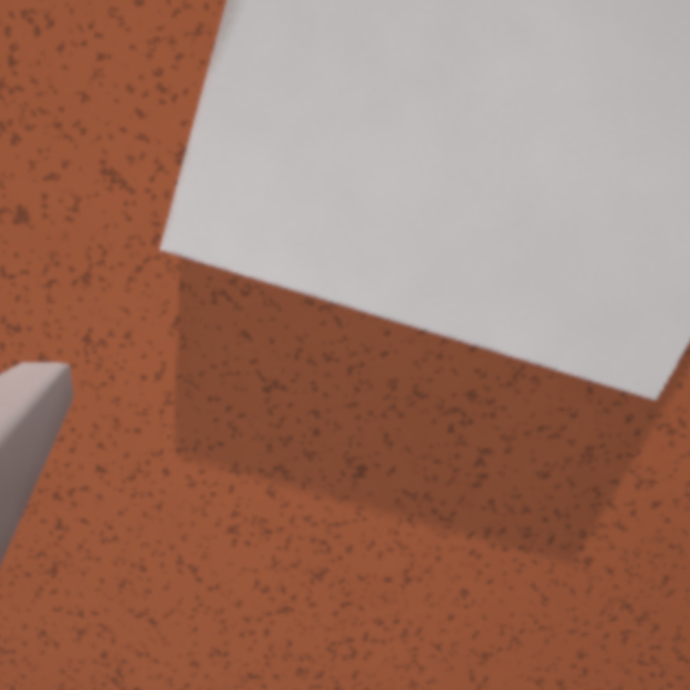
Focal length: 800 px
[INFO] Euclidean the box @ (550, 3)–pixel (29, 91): 8 centimeters
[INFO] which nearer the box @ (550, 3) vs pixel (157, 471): the box @ (550, 3)
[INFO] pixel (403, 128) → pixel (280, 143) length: 2 centimeters
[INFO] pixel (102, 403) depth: 16 centimeters
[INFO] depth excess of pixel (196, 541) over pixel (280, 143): 6 centimeters
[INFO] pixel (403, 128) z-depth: 12 centimeters
